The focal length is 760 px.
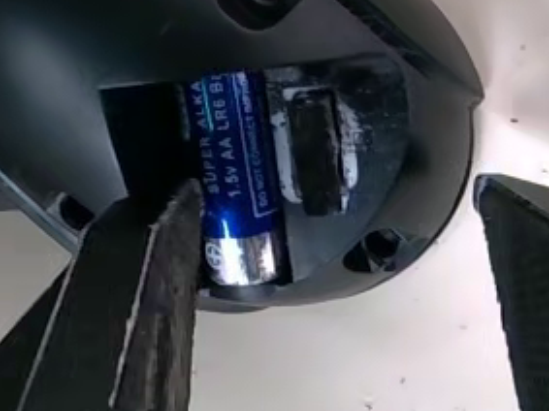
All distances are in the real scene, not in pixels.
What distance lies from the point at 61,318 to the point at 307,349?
0.074m

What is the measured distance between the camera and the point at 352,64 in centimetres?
9.6

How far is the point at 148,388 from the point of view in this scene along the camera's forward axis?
6.9 cm

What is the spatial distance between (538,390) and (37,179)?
70mm

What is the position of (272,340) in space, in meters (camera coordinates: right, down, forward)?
(0.000, 0.023, 0.137)

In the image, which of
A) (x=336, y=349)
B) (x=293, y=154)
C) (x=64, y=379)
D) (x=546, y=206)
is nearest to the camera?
(x=64, y=379)

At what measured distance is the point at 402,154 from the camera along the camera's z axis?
10.0 cm

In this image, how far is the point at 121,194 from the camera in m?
0.105

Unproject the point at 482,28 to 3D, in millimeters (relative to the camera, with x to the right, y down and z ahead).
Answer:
(30, -26, 110)

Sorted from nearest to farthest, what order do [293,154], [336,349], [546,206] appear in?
[546,206], [293,154], [336,349]

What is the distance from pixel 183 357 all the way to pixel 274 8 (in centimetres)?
4.2

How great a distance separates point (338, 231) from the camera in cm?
10.7

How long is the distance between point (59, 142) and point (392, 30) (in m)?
0.046

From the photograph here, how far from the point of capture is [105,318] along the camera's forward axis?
0.221ft

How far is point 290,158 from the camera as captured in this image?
0.106 meters

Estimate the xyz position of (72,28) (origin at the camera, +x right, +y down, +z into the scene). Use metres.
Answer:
(-0.025, -0.022, 0.094)

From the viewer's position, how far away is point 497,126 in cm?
11.4

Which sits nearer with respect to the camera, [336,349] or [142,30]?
[142,30]

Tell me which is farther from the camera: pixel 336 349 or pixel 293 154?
pixel 336 349

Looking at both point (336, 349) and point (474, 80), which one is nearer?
point (474, 80)

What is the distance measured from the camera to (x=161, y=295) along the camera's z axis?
79mm
